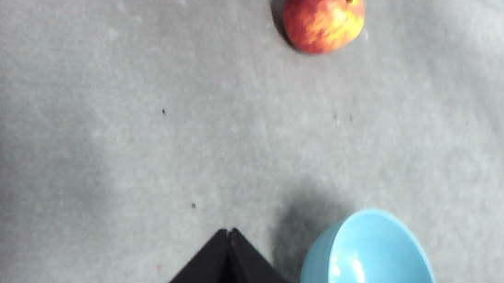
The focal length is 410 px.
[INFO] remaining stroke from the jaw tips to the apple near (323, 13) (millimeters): 272
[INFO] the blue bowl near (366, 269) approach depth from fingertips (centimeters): 18.8
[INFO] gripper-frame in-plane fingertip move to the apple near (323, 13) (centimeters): 8.4 to the right, then 6.3 up
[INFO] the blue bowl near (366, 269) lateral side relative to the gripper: right
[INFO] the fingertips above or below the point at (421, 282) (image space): above
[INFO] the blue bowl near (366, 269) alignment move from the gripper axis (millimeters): 119 to the right, then 144 down
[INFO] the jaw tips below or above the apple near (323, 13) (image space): below
